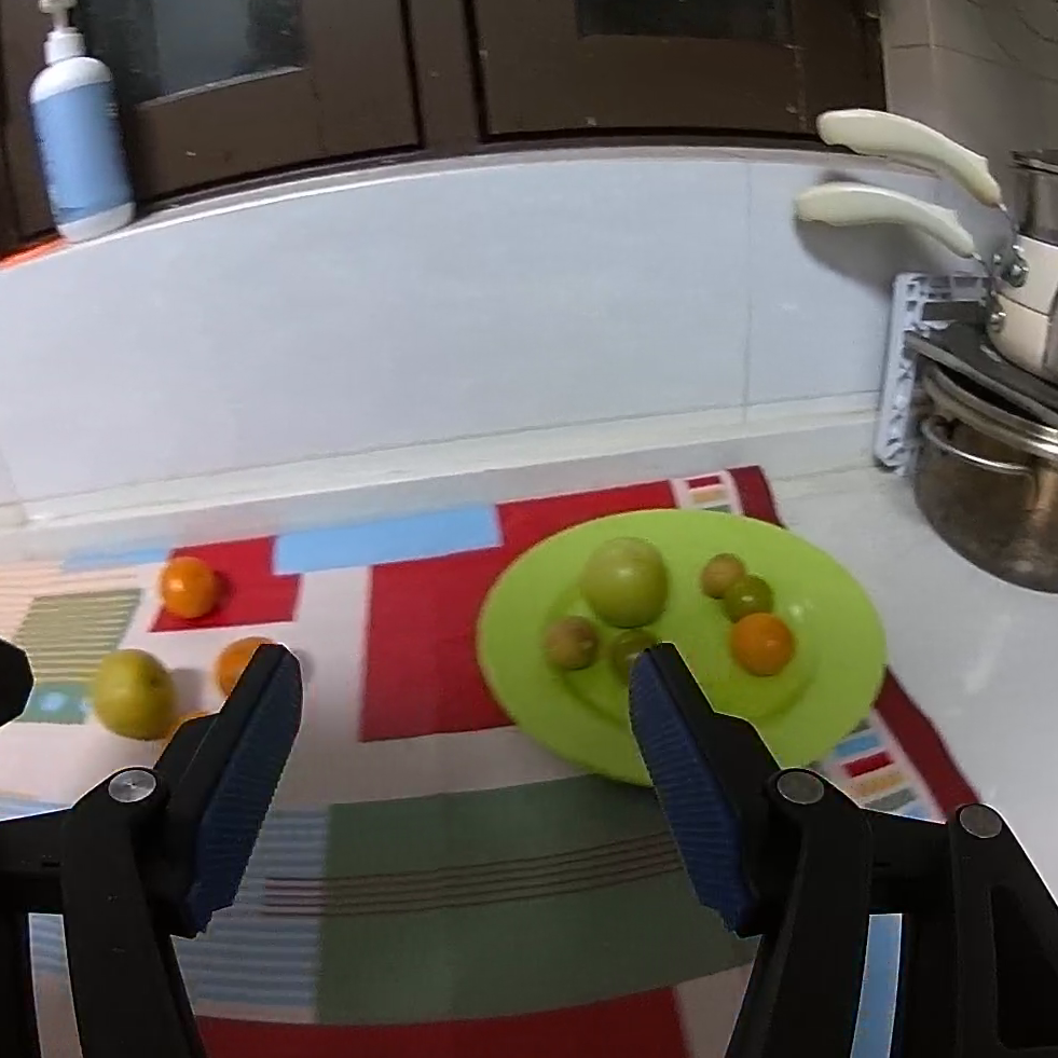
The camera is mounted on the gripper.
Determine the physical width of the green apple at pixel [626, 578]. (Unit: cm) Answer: My estimate is 4.9 centimeters.
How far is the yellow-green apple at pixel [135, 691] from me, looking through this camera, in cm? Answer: The yellow-green apple at pixel [135, 691] sits about 30.1 centimeters away.
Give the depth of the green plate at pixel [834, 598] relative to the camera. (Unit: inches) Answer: The camera is 13.2 inches from the green plate at pixel [834, 598].
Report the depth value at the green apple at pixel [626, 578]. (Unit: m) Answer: About 0.345 meters from the camera.
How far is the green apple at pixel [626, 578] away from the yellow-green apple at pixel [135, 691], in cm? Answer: I get 26.6 centimeters.
